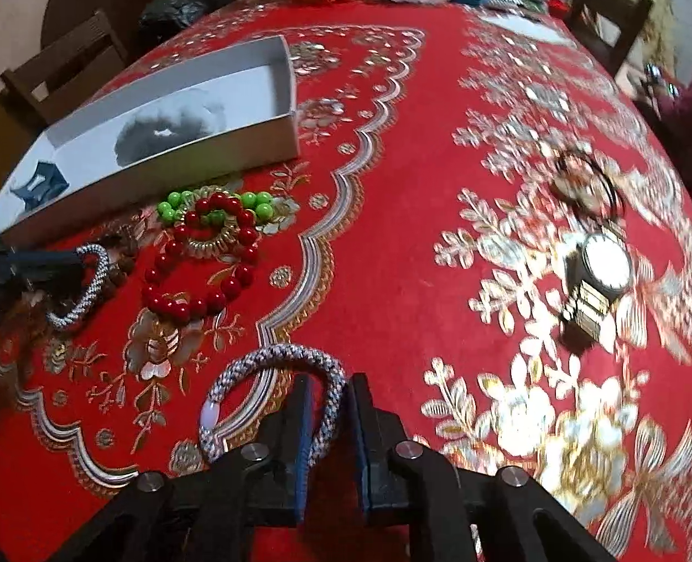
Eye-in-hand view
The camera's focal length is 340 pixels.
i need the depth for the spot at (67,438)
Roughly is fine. Somewhere near 0.12 m.
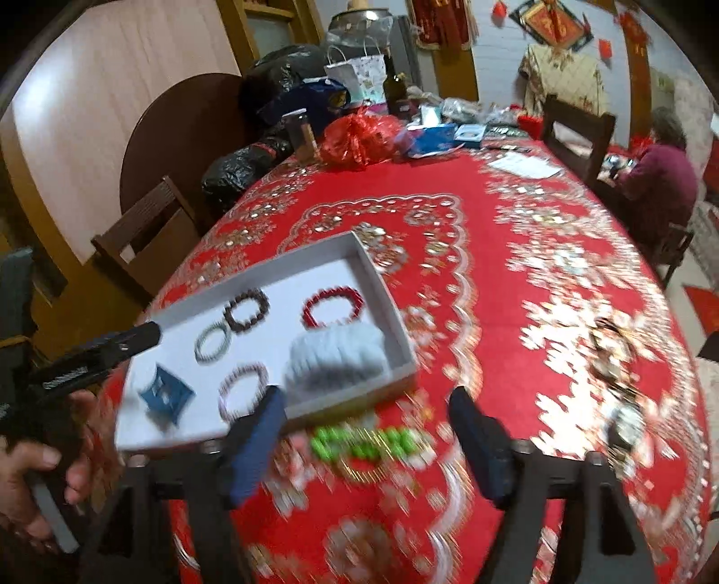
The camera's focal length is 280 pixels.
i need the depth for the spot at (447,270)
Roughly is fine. Somewhere near 0.30 m.
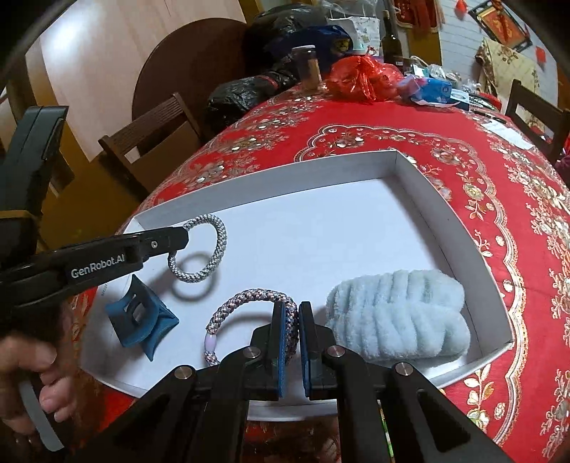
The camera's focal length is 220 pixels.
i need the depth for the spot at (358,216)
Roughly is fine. Somewhere near 0.19 m.
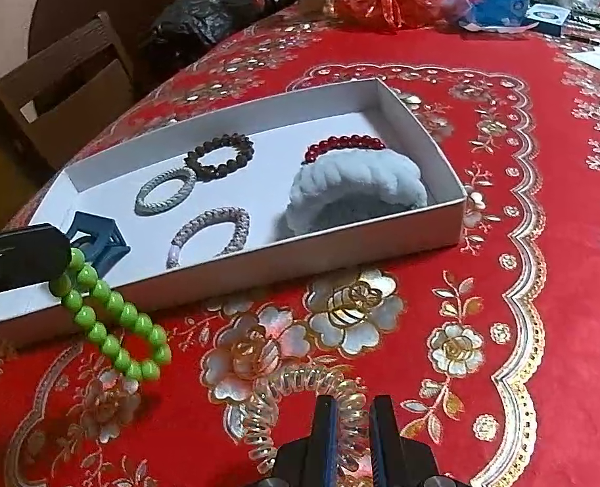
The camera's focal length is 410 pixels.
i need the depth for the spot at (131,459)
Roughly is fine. Somewhere near 0.17 m.
